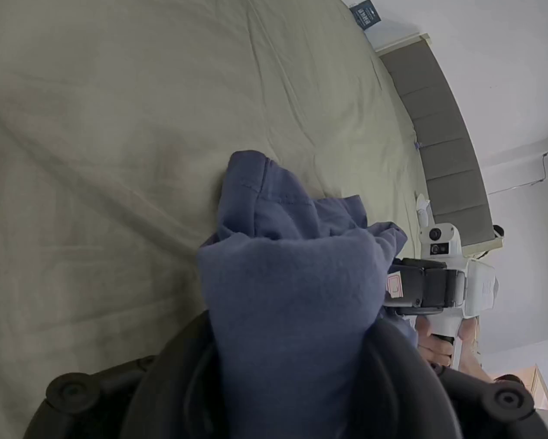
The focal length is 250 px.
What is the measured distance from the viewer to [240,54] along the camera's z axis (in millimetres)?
145

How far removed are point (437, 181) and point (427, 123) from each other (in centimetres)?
29.2

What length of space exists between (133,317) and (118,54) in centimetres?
10.7

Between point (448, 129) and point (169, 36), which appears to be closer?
point (169, 36)

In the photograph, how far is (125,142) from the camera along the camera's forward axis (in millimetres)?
83

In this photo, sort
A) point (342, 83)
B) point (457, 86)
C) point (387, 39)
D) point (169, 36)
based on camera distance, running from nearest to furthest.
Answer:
1. point (169, 36)
2. point (342, 83)
3. point (387, 39)
4. point (457, 86)

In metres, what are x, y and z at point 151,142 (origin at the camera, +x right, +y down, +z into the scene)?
(-0.052, -0.031, 0.092)

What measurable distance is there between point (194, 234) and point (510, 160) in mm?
3436

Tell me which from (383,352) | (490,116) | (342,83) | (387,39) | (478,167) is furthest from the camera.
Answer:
(490,116)

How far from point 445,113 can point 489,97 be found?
1.487 meters

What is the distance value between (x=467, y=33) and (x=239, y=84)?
1762 millimetres

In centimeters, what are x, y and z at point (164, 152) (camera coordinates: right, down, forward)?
(-4.7, -2.7, 9.6)

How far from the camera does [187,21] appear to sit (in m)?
0.109

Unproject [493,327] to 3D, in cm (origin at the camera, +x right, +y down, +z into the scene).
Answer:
(251.1, 135.0, 192.1)

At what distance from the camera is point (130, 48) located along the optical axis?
0.083 meters

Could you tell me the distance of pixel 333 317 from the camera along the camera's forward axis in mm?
71

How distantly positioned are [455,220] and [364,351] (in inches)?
43.64

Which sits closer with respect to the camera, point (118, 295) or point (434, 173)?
point (118, 295)

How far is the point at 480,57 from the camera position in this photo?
1062 millimetres

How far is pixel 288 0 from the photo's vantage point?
0.770ft

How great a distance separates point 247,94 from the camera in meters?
0.144

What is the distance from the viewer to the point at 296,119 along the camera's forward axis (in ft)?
0.621
